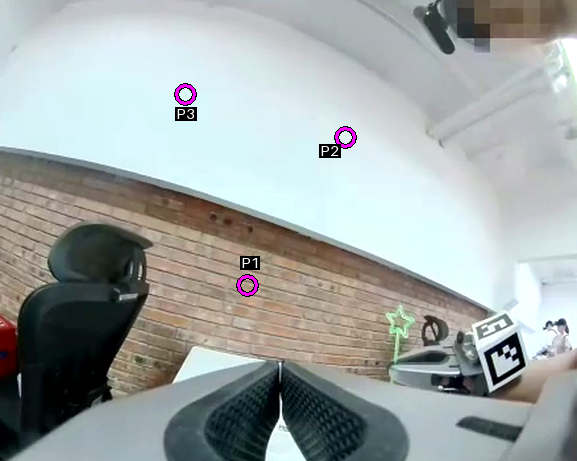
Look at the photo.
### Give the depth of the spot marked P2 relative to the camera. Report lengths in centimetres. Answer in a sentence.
The picture puts the spot marked P2 at a depth of 118.9 centimetres.

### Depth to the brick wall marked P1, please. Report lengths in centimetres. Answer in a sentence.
The distance between the lens and the brick wall marked P1 is 92.8 centimetres.

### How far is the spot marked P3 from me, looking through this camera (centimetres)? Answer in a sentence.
The distance between the lens and the spot marked P3 is 89.3 centimetres.

